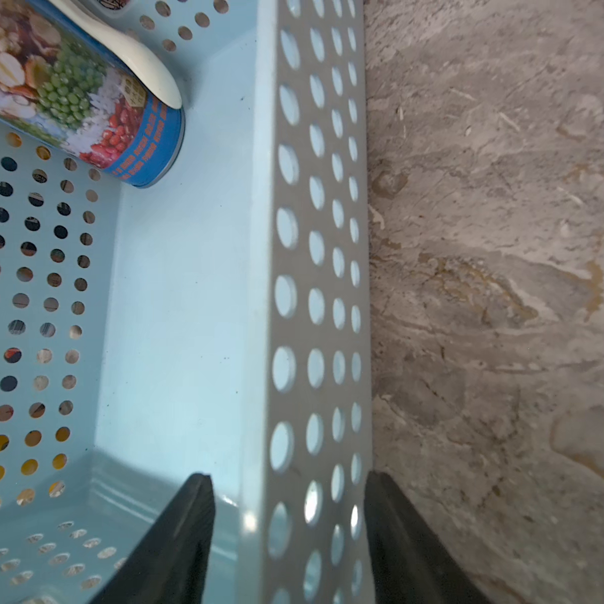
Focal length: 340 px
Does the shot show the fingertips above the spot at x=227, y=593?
Yes.

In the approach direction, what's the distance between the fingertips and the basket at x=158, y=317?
The basket at x=158, y=317 is 117 mm ahead.

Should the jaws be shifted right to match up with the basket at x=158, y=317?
no

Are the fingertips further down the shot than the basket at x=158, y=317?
Yes.

